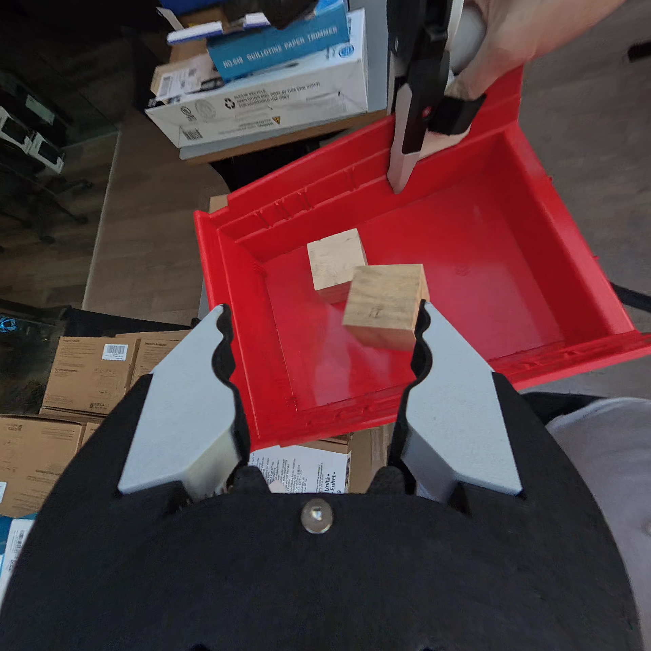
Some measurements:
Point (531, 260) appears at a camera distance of 9.8 inches.
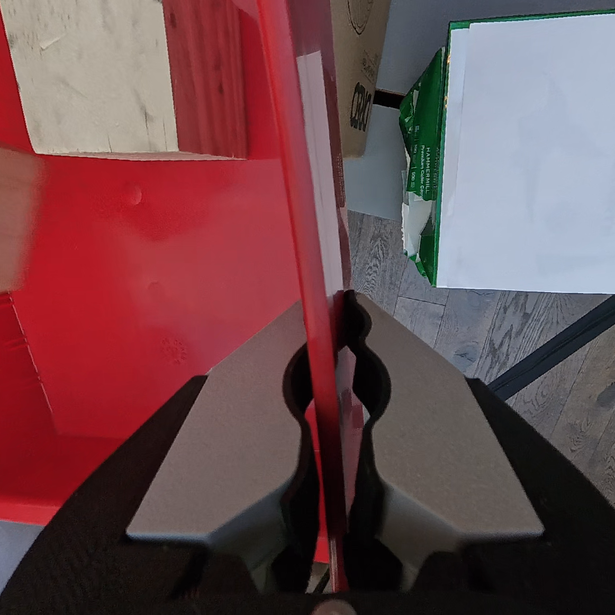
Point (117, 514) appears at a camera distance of 2.7 inches.
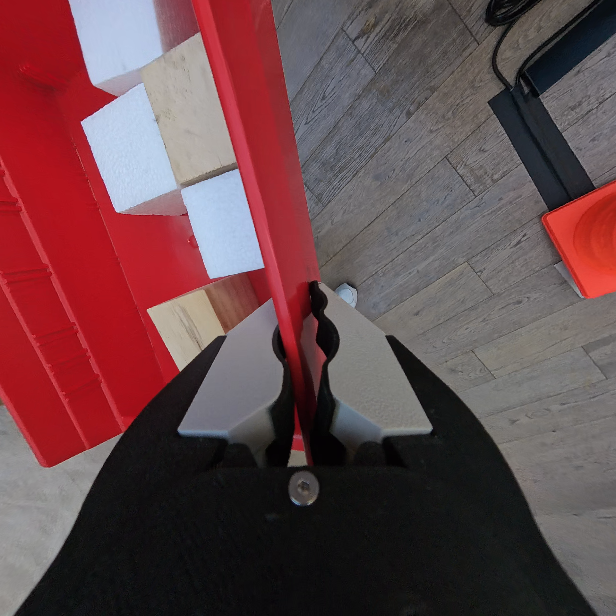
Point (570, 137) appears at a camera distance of 28.3 inches.
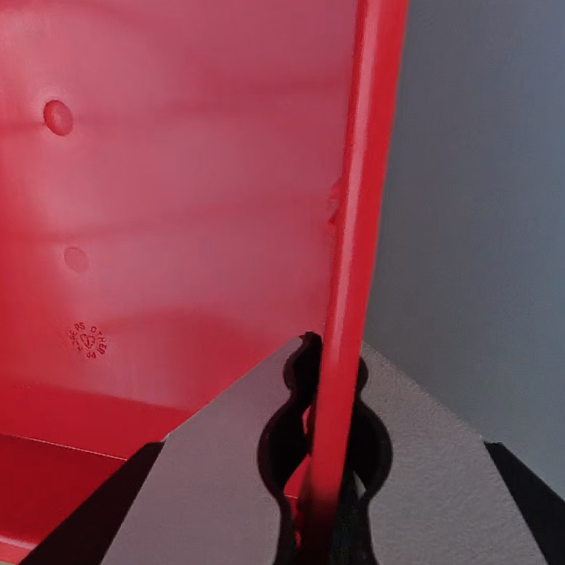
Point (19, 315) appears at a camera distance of 8.4 inches.
